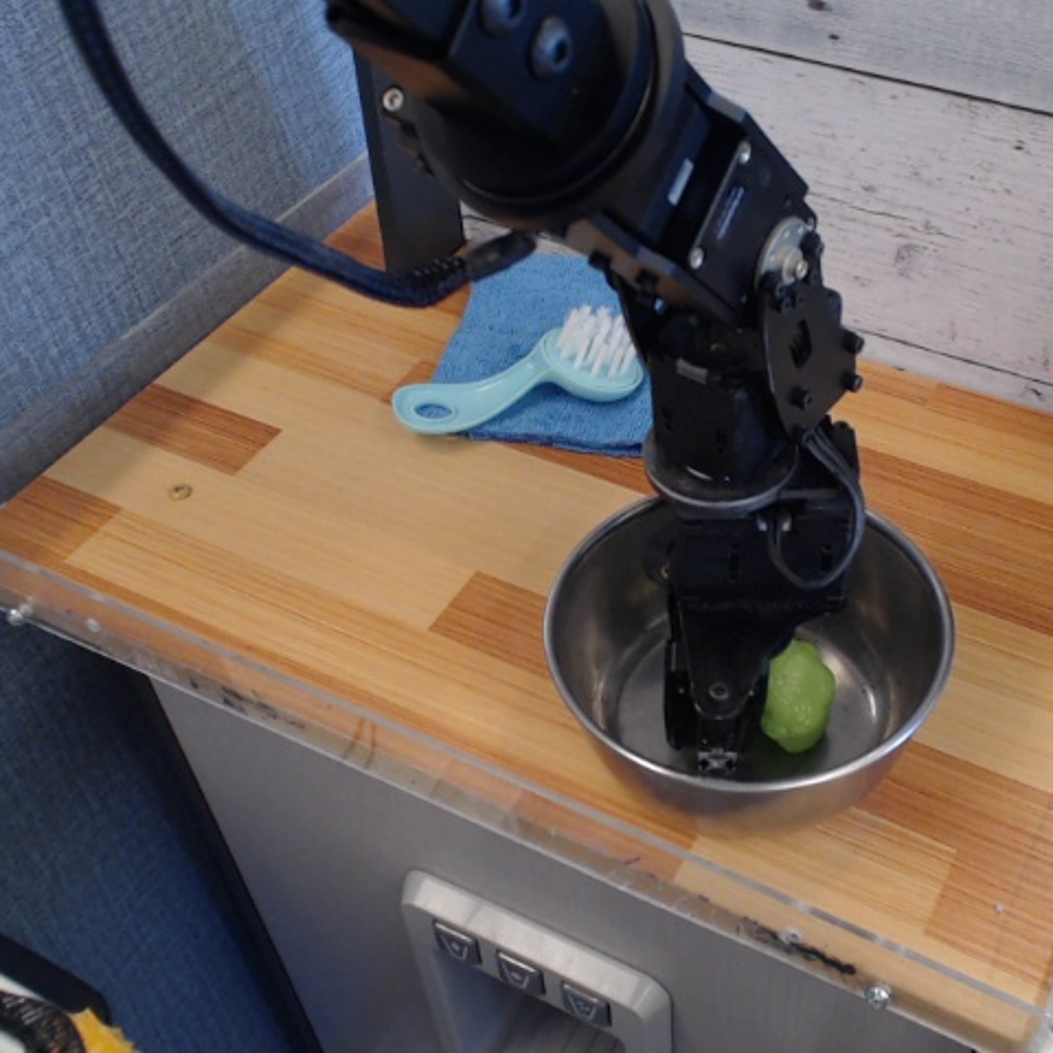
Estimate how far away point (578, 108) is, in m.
0.208
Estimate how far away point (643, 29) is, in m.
0.208
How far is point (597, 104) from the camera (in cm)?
20.9
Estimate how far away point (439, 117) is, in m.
0.220
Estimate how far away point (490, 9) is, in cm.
18.3
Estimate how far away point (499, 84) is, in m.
0.191
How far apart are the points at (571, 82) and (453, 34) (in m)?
0.025
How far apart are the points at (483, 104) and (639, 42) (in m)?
0.028
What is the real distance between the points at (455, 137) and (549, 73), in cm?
2.6
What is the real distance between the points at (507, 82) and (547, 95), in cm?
1.0
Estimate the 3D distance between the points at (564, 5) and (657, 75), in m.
0.021
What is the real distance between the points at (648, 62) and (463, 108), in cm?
3.0
